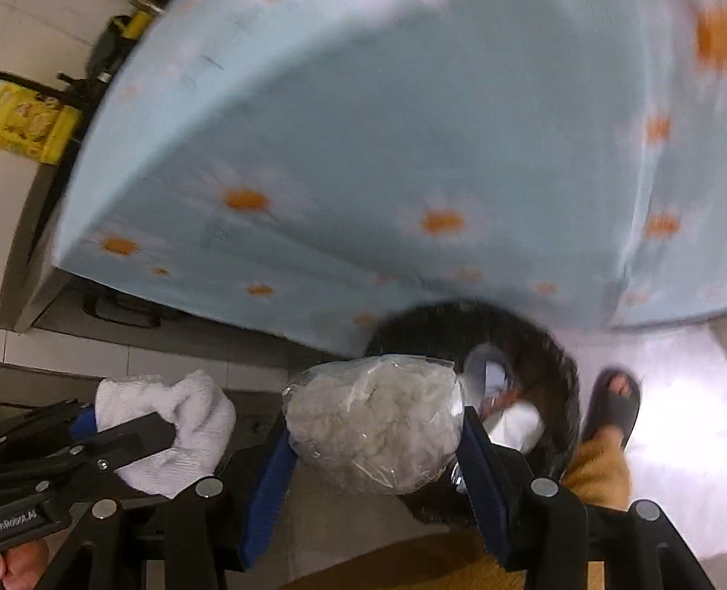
Q1. Of the spot at pixel (146, 368) and the spot at pixel (649, 207), which sits deeper in the scene? Answer in a sentence.
A1. The spot at pixel (146, 368) is farther.

Q2. what depth is the spot at pixel (141, 231) at
Use millimetres. Tell me briefly.
A2. 184 millimeters.

Q3. In terms of distance to the camera, which is greater: the spot at pixel (469, 287) or the spot at pixel (263, 202)? Answer in a sentence.
A3. The spot at pixel (469, 287) sits farther back.

Q4. In this photo, does the spot at pixel (562, 111) lie less than 250 millimeters from the point the shot was taken from?
A4. Yes.

